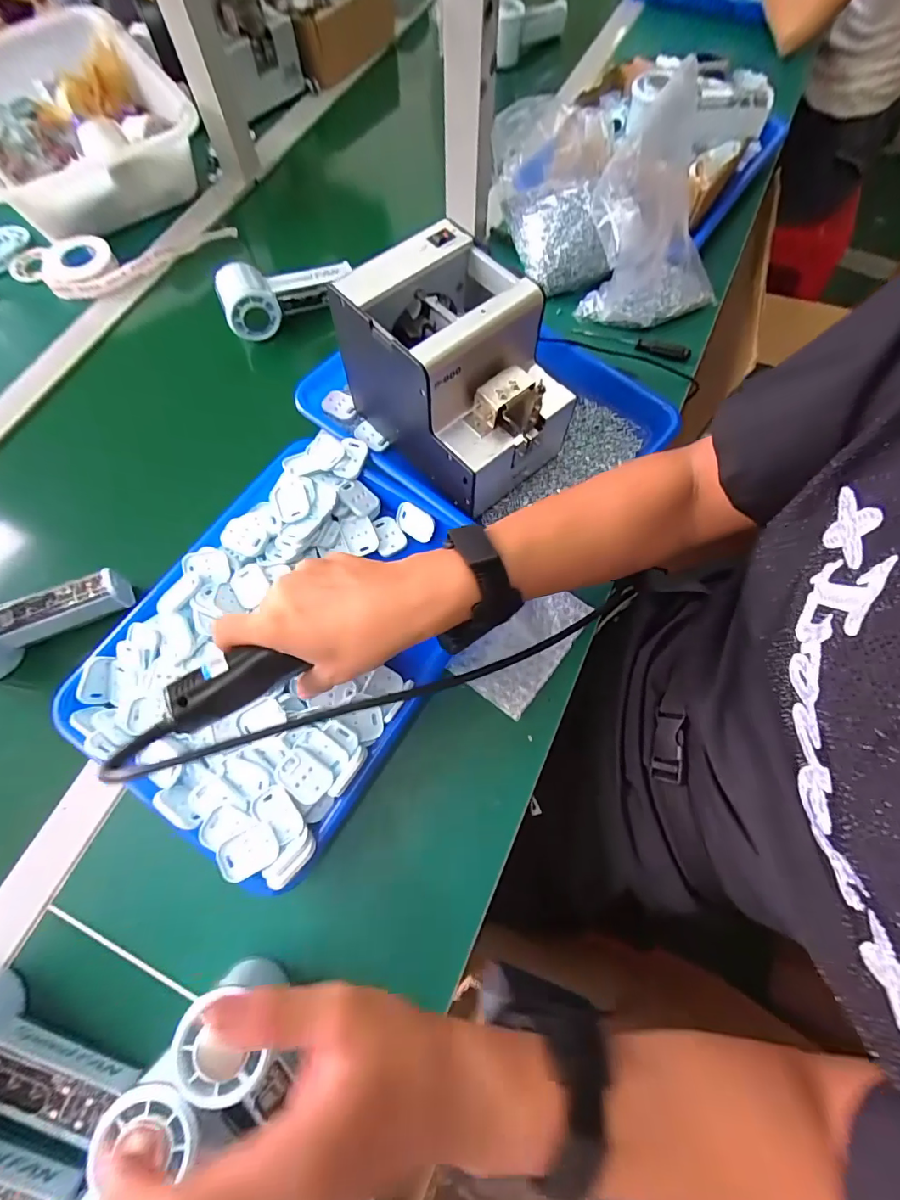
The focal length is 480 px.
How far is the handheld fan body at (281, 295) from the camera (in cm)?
54.6
